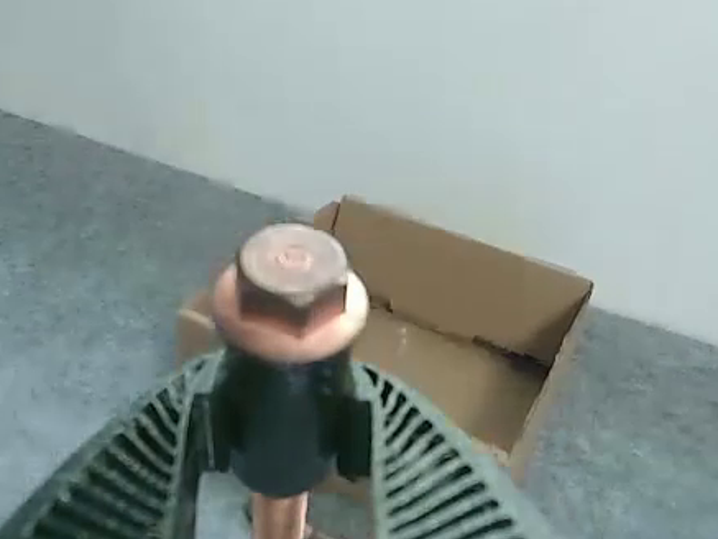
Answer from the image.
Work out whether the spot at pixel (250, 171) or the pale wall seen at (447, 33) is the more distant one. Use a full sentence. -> Comparing the pale wall seen at (447, 33) and the spot at pixel (250, 171), the more distant object is the spot at pixel (250, 171).
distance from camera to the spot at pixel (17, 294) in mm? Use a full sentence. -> The camera is separated from the spot at pixel (17, 294) by 395 mm.
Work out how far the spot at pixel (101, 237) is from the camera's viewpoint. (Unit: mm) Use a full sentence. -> Relative to the camera, the spot at pixel (101, 237) sits at a depth of 458 mm.
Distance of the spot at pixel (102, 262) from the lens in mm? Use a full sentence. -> The spot at pixel (102, 262) is at a depth of 435 mm.
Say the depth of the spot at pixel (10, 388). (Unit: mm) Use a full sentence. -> By my estimate, the spot at pixel (10, 388) is 335 mm from the camera.
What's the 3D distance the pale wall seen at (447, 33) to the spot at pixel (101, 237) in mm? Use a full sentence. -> As the crow flies, the pale wall seen at (447, 33) to the spot at pixel (101, 237) is 248 mm.
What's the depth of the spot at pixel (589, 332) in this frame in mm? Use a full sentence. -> Relative to the camera, the spot at pixel (589, 332) sits at a depth of 453 mm.
